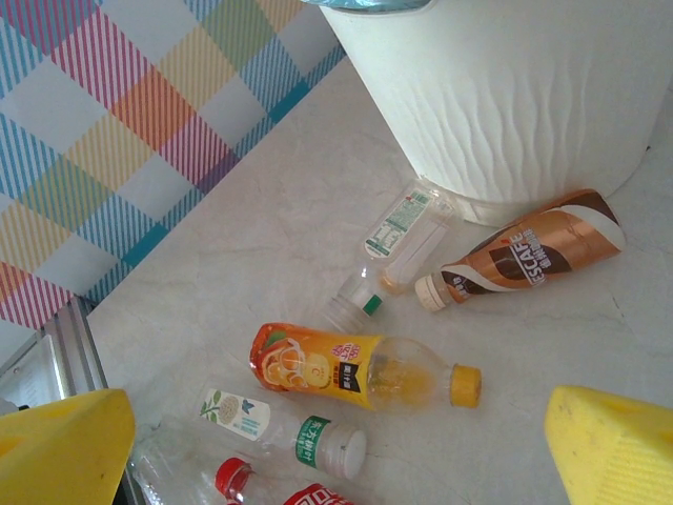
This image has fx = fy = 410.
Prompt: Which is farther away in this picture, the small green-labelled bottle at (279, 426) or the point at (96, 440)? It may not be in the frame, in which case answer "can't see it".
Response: small green-labelled bottle at (279, 426)

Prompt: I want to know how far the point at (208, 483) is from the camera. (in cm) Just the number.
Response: 40.6

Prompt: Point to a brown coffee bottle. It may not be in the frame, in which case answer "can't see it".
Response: (526, 258)

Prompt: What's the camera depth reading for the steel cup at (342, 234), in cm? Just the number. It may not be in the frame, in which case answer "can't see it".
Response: can't see it

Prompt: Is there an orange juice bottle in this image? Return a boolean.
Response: True

